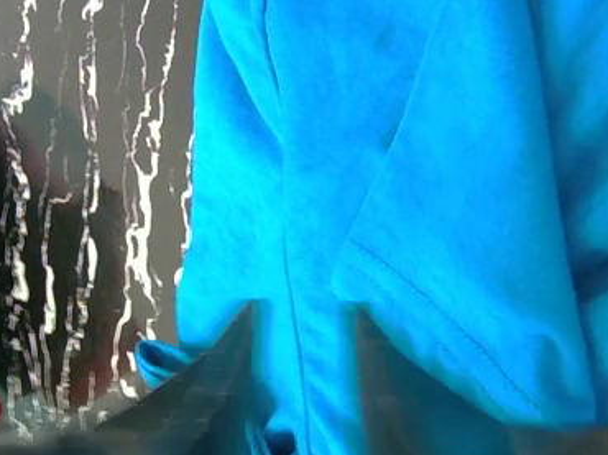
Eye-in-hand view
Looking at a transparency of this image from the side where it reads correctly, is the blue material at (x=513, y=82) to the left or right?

right

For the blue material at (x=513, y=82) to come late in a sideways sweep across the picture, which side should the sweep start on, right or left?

left

